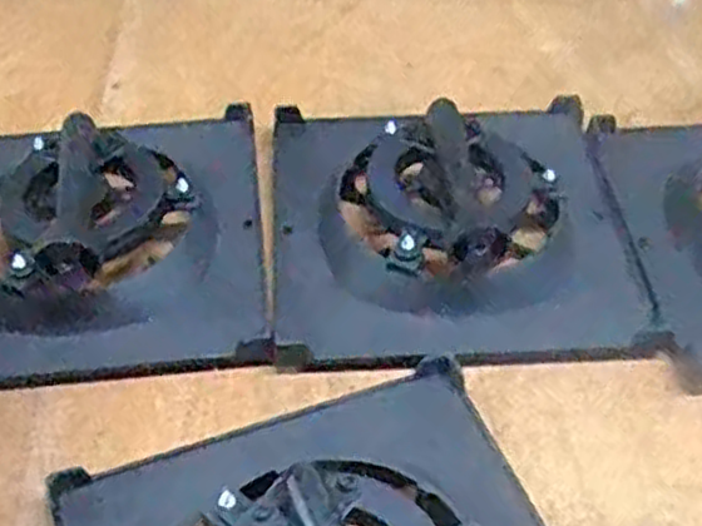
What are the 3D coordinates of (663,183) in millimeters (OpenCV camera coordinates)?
(273, -70, 797)

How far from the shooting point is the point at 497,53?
38.75 inches

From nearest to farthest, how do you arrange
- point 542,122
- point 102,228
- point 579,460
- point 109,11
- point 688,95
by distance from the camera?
point 579,460 → point 102,228 → point 542,122 → point 688,95 → point 109,11

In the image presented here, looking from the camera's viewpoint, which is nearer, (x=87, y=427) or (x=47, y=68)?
(x=87, y=427)

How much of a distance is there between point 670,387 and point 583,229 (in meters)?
0.14

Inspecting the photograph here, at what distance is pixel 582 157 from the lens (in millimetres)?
807

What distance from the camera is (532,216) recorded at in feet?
2.42

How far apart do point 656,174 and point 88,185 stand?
491 millimetres

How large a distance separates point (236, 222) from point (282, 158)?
9.9 cm

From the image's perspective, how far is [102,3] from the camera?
41.45 inches

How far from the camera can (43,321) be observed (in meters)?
0.69

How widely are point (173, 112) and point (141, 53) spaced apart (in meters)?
0.13

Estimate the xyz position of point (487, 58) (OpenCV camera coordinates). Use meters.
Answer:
(0.147, -0.222, 0.980)

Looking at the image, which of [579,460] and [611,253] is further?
[611,253]

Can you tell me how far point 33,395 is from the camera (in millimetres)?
672

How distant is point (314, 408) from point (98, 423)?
15.9cm

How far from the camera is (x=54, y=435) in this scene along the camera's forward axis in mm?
646

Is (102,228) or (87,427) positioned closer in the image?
(87,427)

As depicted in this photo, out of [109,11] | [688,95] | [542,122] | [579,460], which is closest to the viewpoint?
[579,460]

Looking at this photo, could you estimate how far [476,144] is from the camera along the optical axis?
754 millimetres

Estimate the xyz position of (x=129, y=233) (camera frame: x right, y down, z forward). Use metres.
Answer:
(-0.181, -0.024, 0.726)

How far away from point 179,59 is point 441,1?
0.31 metres

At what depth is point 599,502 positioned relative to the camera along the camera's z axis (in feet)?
2.02
